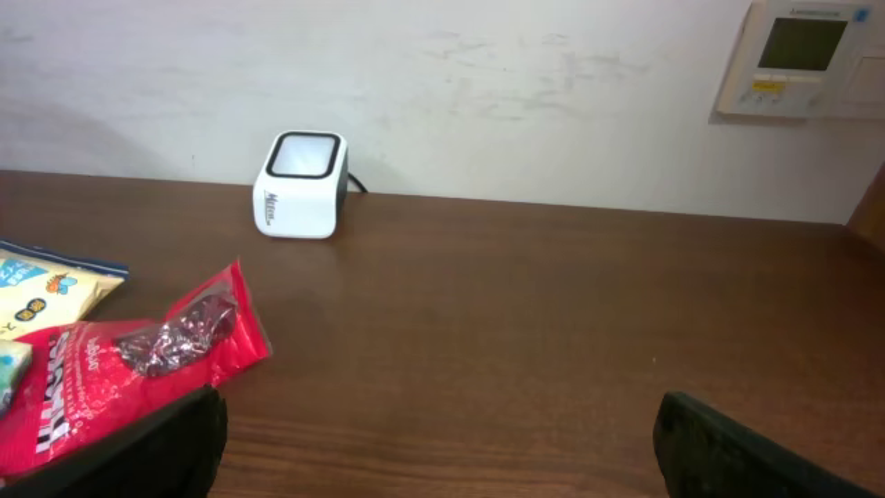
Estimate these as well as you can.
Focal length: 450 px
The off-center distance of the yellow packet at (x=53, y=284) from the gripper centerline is 294 millimetres to the left.
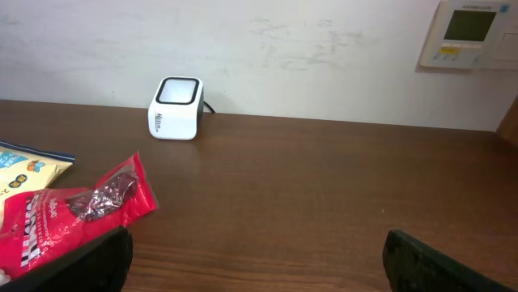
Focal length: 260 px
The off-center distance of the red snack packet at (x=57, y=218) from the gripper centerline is 208 millimetres to the left.
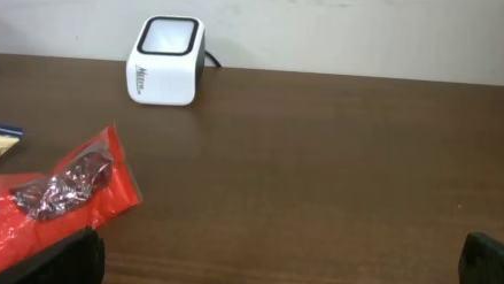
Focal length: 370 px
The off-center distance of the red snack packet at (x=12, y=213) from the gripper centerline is 199 millimetres to the left.
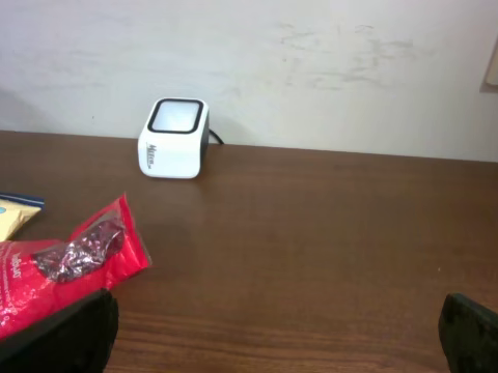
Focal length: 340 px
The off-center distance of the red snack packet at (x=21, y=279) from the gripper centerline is 209 millimetres to the left.
